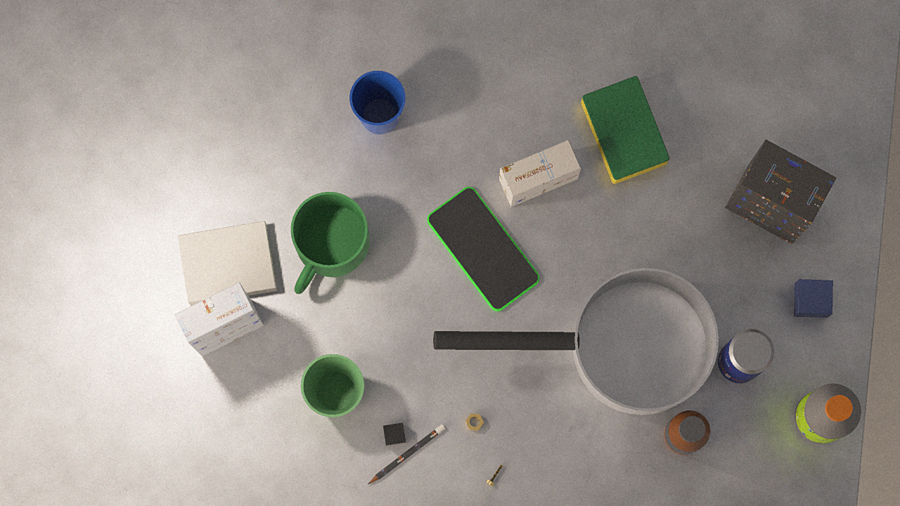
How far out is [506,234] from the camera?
10.255 feet

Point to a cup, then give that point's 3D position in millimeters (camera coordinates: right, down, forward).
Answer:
(332, 385), at (-143, 161, 3105)

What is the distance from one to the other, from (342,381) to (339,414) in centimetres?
9.1

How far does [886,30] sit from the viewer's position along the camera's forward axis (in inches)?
124.76

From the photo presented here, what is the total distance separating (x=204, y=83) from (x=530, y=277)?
469mm

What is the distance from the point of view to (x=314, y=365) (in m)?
3.041

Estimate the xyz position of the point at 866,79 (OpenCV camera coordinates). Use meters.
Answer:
(0.515, -0.214, 3.160)

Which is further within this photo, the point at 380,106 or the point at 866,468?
the point at 866,468

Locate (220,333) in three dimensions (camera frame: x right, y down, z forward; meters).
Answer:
(-0.269, 0.094, 3.003)

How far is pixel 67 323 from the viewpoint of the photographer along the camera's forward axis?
3119 millimetres

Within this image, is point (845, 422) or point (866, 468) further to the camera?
point (866, 468)

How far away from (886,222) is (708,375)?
1147 millimetres

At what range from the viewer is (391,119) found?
9.971ft

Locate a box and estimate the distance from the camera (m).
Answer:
(227, 261), 3.100 m

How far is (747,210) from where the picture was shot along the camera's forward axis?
308.1cm

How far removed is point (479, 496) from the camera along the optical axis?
10.139ft

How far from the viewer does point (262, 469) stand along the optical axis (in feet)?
10.154

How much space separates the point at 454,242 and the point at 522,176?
13.0 centimetres
